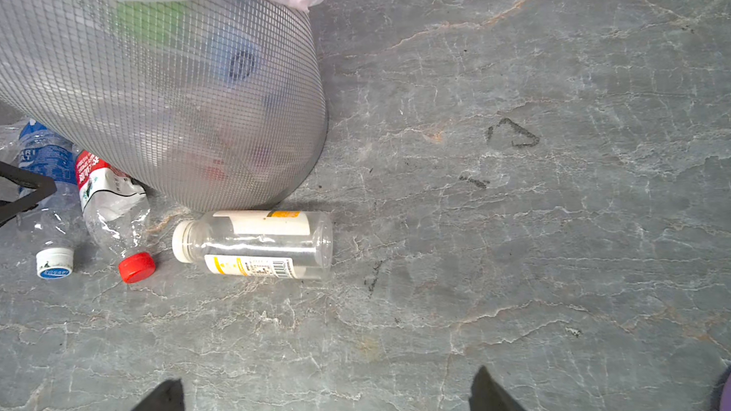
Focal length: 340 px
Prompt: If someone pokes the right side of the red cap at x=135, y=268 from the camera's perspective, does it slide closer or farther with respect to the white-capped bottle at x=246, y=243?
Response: Farther

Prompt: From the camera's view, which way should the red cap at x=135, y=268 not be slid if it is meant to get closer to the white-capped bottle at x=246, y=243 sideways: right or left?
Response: Left

